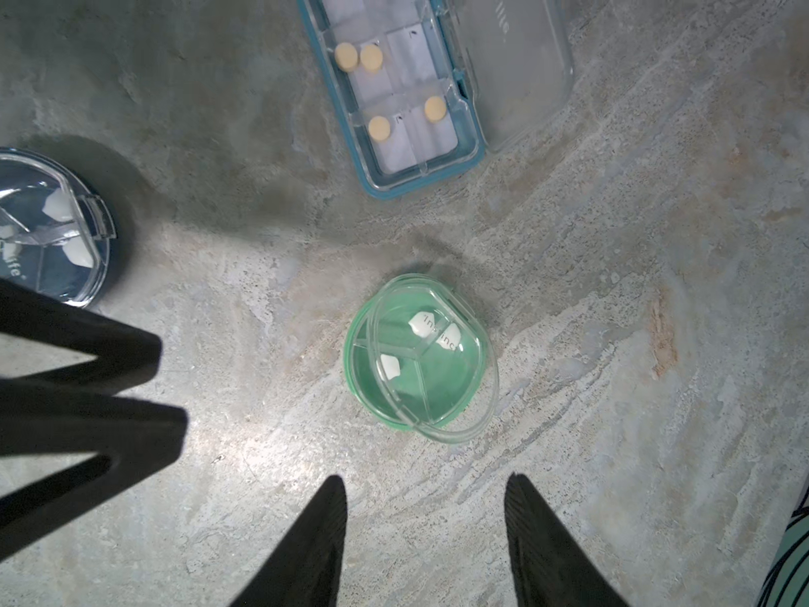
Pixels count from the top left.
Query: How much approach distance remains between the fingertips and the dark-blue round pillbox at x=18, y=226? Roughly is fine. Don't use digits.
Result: Nine centimetres.
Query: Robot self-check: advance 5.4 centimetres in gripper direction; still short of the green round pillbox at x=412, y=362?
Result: Yes.
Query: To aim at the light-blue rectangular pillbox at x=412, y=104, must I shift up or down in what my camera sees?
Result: Up.
